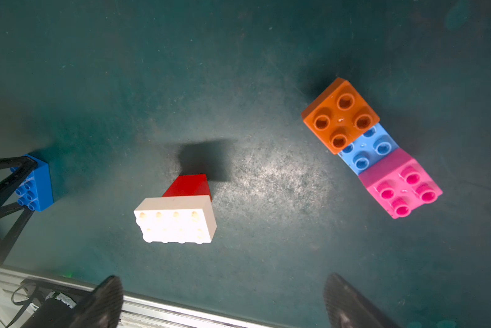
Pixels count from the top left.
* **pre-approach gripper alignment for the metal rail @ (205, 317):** left 1.9 cm, down 24.6 cm
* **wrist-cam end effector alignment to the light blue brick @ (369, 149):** right 10.9 cm, up 3.4 cm
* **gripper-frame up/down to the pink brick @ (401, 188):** up 1.7 cm
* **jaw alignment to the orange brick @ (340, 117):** right 7.5 cm, up 5.9 cm
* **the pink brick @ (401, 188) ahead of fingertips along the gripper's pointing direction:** 5.7 cm
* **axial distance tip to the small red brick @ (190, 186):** 11.1 cm
